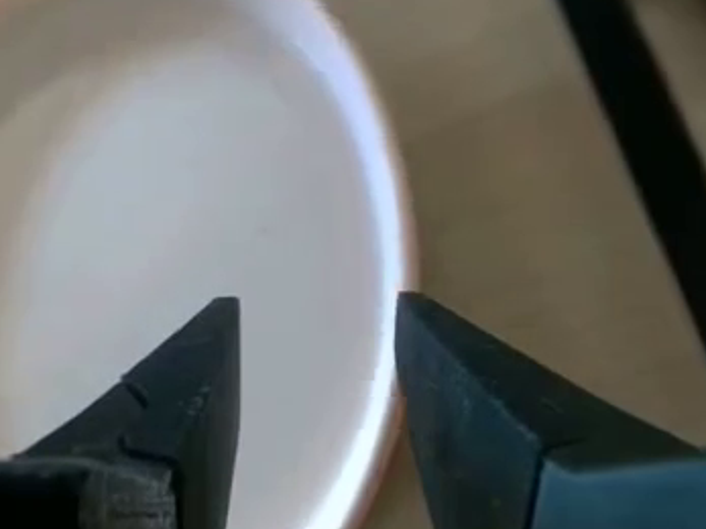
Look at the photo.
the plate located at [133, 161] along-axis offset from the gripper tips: 9 centimeters
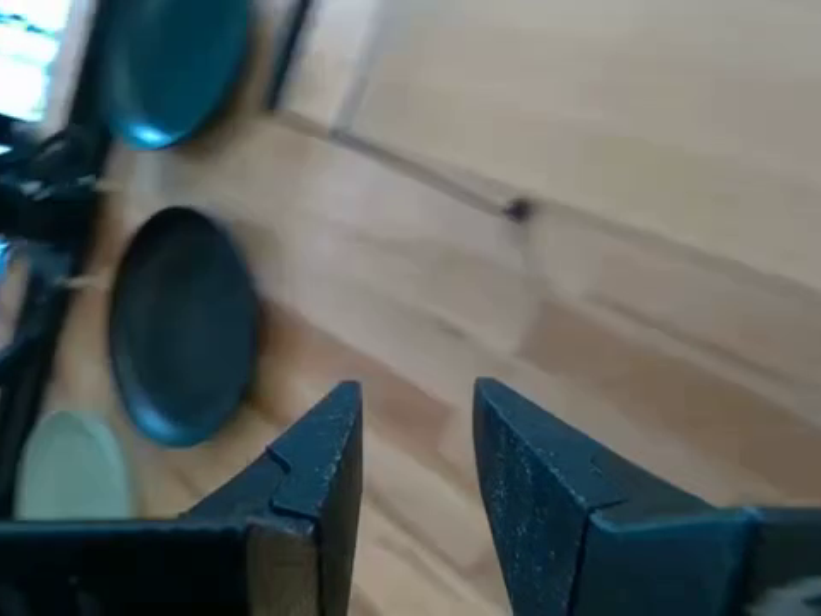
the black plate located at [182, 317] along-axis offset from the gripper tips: 35 centimeters
